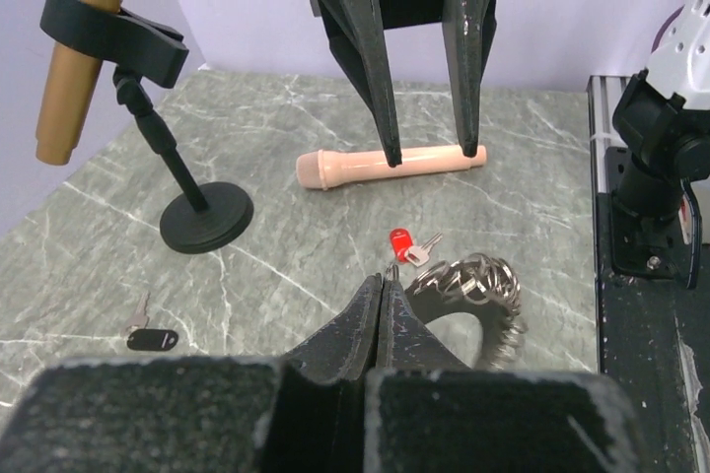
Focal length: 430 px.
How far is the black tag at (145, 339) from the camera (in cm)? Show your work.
Physical span ≈ 4.9 cm
Edge pixels: (128, 338), (176, 341)
Apparent span = sqrt((176 - 128)^2 + (341 - 338)^2) = 48 px
Distance from the camera = focal length * physical span / apparent span = 430 * 4.9 / 48 = 43.9 cm
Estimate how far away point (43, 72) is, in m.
0.549
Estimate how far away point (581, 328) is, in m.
0.389
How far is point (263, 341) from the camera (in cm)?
40.6
